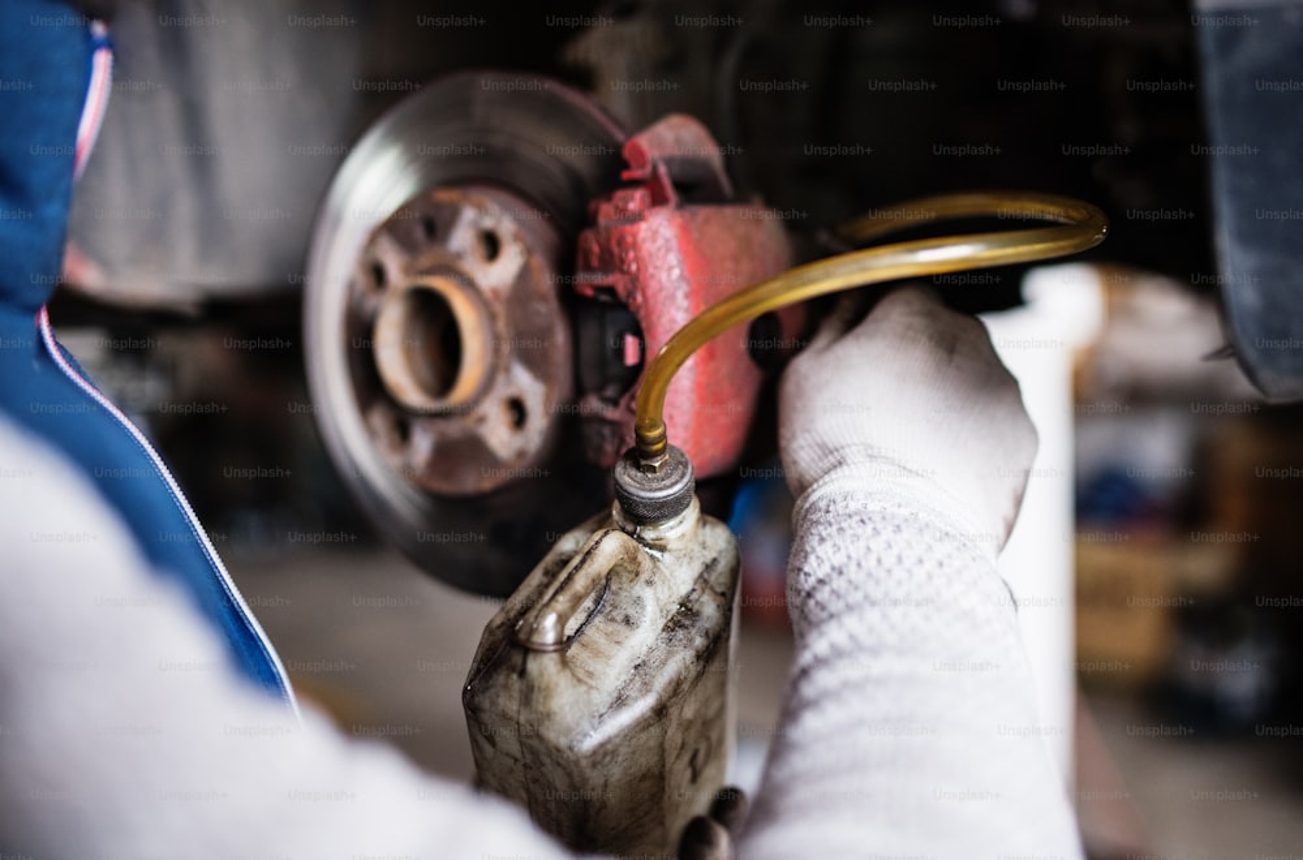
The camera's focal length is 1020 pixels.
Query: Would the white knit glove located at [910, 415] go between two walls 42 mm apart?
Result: nope
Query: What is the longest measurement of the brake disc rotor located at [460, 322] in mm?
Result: approx. 268 mm
